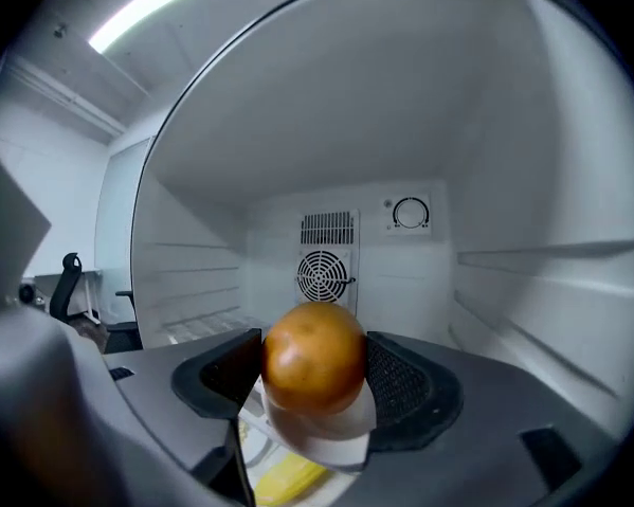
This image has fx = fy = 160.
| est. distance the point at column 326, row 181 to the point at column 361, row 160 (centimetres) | 6 |
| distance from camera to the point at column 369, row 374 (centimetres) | 8 |
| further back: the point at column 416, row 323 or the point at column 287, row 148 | point at column 416, row 323 |
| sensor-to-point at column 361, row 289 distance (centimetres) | 21 |
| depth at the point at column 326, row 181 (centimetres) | 20 |
